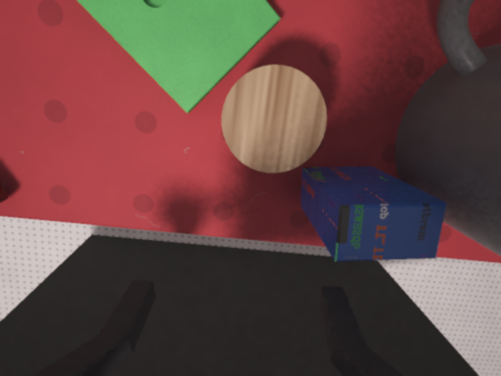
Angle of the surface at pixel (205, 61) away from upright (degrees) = 90
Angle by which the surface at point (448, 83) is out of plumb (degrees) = 0
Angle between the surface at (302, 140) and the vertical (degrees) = 90
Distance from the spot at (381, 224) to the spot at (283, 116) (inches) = 2.0
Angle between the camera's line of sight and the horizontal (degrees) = 73
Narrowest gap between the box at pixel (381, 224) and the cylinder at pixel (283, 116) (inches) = 0.5
